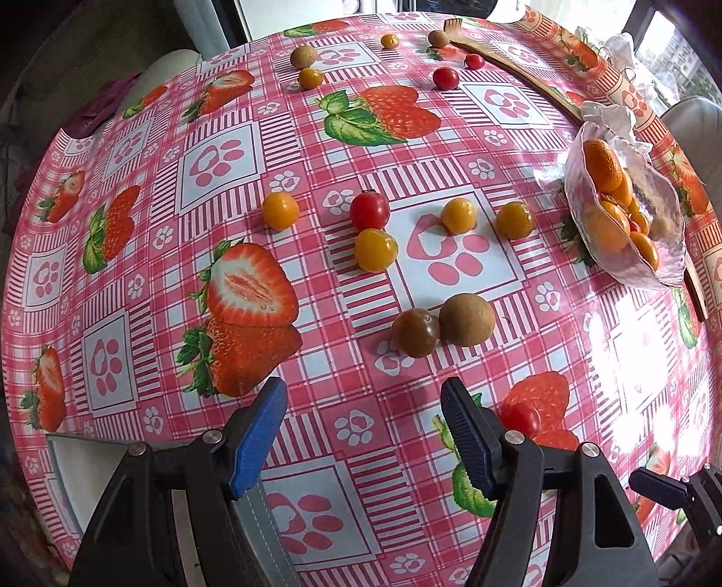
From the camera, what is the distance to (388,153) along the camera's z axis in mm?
164

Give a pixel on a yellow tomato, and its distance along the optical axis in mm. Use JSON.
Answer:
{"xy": [376, 249], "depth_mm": 131}

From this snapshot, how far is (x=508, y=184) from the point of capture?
157 mm

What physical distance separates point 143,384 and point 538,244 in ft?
0.886

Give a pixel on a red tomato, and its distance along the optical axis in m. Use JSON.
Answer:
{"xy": [369, 210], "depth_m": 0.136}

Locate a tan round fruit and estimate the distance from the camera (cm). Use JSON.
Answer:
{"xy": [467, 319], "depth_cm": 11.6}

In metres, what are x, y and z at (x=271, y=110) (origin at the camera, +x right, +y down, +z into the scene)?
(-0.077, -0.165, 0.181)

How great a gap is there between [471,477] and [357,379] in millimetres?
75

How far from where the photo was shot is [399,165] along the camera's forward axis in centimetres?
16.2

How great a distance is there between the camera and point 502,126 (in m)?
0.171

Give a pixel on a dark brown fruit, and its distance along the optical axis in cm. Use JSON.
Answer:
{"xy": [415, 333], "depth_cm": 12.0}

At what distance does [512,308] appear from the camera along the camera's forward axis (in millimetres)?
139

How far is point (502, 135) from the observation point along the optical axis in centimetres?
16.8

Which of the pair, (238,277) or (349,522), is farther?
(238,277)

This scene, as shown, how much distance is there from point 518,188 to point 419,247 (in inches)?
3.53

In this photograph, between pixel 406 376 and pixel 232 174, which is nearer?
pixel 406 376

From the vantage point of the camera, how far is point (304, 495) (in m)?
0.121

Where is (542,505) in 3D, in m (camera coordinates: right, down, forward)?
(0.109, 0.120, 0.112)

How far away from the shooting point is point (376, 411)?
13.1cm

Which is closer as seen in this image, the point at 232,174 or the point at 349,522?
the point at 349,522

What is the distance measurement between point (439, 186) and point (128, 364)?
240 millimetres
